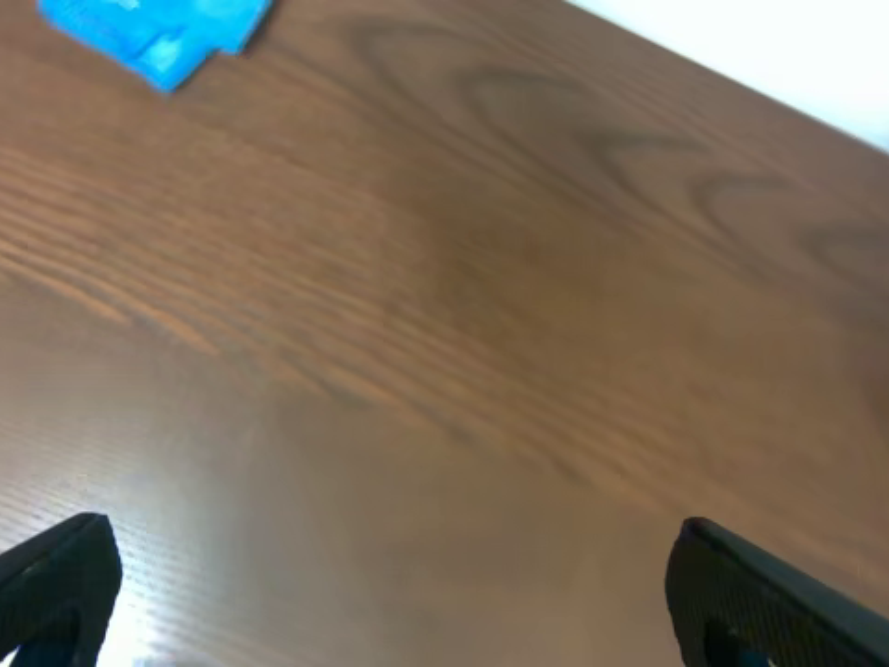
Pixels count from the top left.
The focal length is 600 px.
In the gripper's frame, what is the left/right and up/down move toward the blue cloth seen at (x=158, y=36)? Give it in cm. Shift 15.2 cm to the left and 7.5 cm up.
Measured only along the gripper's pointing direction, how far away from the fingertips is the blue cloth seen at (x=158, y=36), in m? 0.368 m from the fingertips.
